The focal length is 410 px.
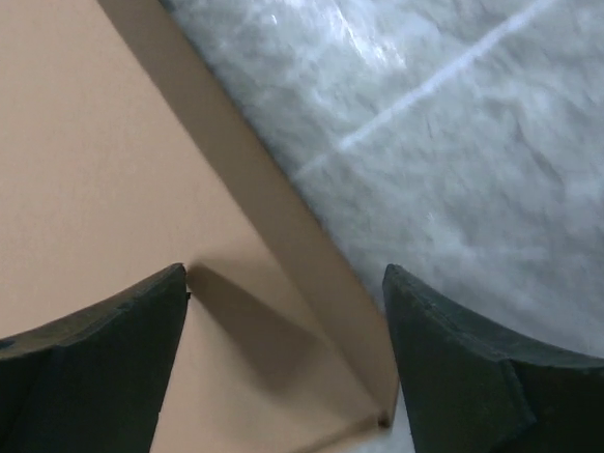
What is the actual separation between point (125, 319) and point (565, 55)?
17.3cm

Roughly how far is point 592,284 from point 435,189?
0.07m

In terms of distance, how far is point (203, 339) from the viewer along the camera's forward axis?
0.16 meters

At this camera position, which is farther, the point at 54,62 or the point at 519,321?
the point at 519,321

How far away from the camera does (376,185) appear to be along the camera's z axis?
0.18 m

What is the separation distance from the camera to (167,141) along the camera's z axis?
0.473 feet

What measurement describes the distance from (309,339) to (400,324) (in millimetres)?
34

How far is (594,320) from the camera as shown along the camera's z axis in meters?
0.17

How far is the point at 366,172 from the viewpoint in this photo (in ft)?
0.61

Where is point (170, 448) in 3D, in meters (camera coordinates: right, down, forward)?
(-0.057, 0.097, 0.176)

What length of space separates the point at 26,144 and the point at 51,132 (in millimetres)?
16

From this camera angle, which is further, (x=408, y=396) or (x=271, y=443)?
(x=271, y=443)

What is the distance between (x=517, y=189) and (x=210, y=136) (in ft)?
0.41

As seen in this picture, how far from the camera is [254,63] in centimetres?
19.3

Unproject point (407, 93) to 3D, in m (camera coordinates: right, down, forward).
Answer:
(0.045, -0.056, 0.172)

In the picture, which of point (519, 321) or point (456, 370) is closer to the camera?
point (456, 370)

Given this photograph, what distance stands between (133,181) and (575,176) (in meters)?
0.17

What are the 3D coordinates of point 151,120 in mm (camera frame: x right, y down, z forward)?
(-54, -38, 145)

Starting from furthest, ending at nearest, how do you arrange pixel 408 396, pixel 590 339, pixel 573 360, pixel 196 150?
pixel 590 339, pixel 196 150, pixel 408 396, pixel 573 360

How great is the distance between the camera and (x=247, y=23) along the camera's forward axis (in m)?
0.19

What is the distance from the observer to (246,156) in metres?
0.17

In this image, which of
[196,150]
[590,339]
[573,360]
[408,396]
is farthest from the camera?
[590,339]

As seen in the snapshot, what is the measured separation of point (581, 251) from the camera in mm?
162
